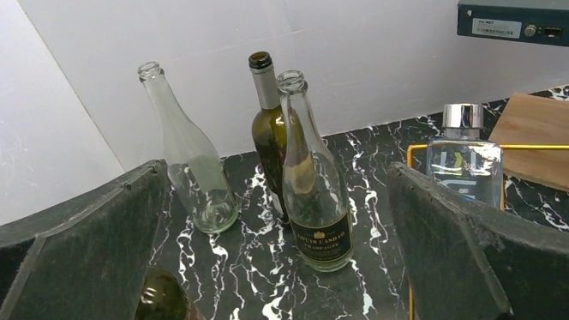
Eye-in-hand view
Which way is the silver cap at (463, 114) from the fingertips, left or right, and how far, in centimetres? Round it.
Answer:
Right 17 centimetres.
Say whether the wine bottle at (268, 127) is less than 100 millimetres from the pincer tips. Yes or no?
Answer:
No.
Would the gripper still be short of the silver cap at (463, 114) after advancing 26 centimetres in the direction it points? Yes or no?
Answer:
No.
